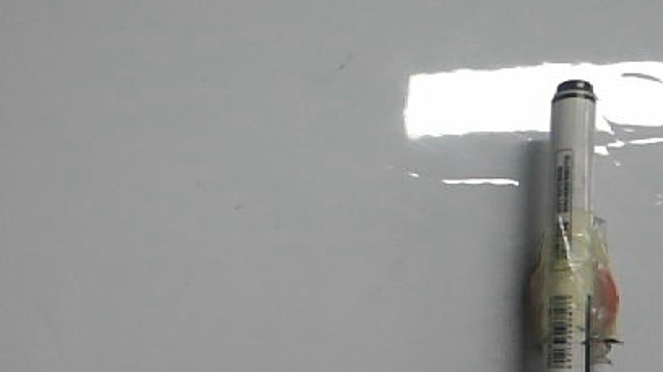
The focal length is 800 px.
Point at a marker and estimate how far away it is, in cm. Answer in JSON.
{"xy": [567, 254], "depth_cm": 25.8}
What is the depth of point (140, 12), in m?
0.314
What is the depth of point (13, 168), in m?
0.297
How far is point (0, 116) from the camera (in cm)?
30.3
